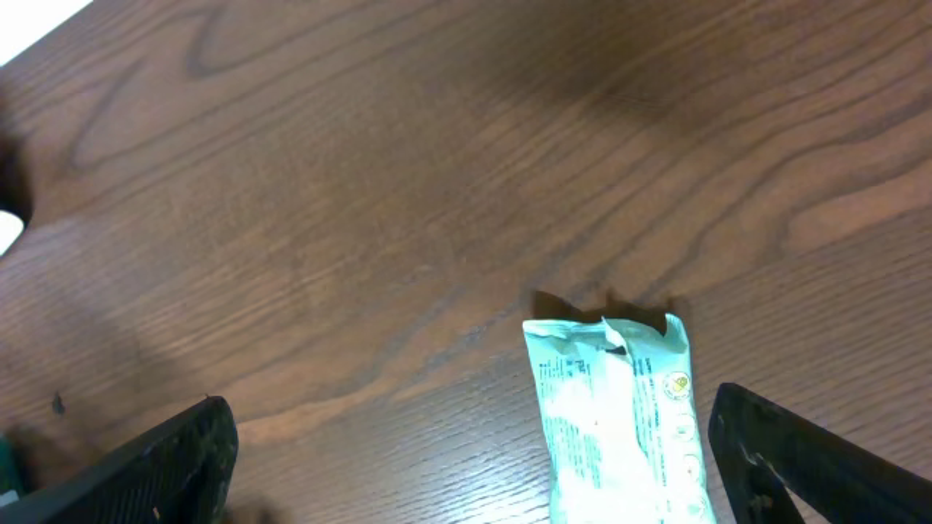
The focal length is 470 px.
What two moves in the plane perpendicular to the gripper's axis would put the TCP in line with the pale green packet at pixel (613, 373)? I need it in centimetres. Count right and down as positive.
(7.0, 6.8)

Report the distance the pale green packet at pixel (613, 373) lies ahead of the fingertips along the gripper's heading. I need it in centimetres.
10.7

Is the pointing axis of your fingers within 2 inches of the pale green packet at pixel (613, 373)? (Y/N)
N

